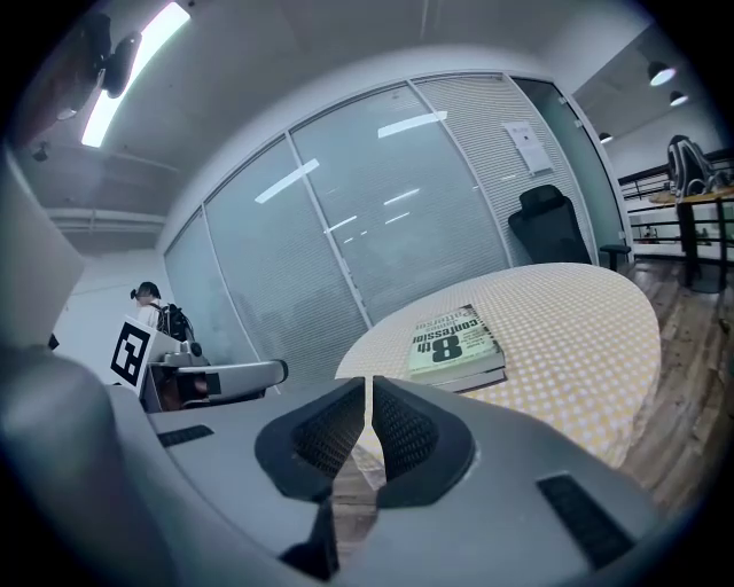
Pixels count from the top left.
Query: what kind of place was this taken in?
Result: It looks like an indoor office space.
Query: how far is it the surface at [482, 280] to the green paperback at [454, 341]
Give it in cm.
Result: 66.2 cm
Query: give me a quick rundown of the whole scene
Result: A gripper with dark textured fingers is in the foreground, facing a round table with a book on it. Behind the table are frosted glass partitions and a black office chair. A person wearing a dark backpack is off to the left, and another table is on the right.
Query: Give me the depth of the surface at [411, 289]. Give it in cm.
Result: 113.0 cm
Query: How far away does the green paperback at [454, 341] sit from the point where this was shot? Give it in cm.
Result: 32.6 cm
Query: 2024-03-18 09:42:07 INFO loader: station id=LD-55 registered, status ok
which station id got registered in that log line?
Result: The registered station id is LD-55.
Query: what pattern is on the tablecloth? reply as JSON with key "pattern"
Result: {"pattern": "checkered"}
